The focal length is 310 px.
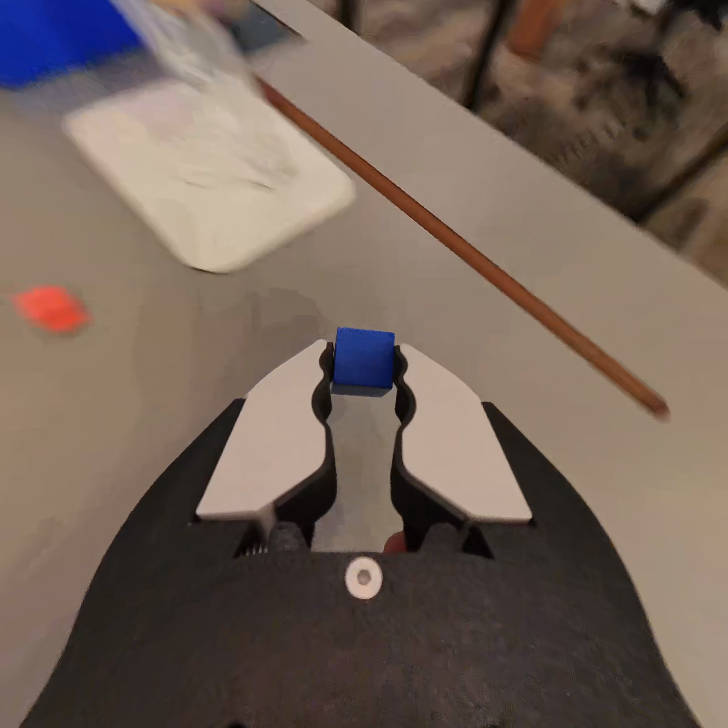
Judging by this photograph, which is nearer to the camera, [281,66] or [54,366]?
[54,366]

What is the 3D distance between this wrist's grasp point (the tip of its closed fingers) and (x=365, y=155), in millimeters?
266

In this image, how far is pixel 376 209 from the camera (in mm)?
288

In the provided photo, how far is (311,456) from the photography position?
0.076m

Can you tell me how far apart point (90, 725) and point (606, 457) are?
0.923 feet

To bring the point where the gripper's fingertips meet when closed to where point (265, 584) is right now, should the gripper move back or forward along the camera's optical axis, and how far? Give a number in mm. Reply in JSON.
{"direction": "back", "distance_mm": 96}

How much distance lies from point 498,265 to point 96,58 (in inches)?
18.19

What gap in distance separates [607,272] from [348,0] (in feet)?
5.385

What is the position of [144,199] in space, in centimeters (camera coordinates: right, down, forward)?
(-18.7, -14.0, 26.0)

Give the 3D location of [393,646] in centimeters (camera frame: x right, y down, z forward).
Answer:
(0.4, 4.0, 4.3)

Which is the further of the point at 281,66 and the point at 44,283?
the point at 281,66

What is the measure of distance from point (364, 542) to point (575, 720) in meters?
0.166

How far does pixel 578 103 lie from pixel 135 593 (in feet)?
8.859

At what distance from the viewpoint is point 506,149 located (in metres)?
0.341

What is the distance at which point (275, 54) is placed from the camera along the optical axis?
0.360m

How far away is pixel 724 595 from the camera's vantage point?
0.644 feet

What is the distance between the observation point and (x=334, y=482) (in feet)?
0.250

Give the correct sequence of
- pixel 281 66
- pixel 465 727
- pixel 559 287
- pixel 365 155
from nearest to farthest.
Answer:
pixel 465 727, pixel 559 287, pixel 365 155, pixel 281 66

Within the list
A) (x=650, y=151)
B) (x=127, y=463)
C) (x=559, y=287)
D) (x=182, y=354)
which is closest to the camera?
(x=127, y=463)

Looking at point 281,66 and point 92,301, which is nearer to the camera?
point 92,301

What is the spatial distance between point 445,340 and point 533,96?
2.363 meters

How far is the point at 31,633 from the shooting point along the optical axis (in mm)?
156

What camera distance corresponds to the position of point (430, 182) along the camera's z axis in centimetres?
30.8

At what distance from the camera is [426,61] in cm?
179.4

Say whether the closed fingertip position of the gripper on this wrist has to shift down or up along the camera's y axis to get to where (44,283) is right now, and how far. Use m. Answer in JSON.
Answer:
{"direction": "up", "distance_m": 0.052}

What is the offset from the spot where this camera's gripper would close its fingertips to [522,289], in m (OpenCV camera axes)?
(0.140, -0.059, 0.126)

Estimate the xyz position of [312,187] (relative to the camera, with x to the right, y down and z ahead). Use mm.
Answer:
(-48, -164, 284)
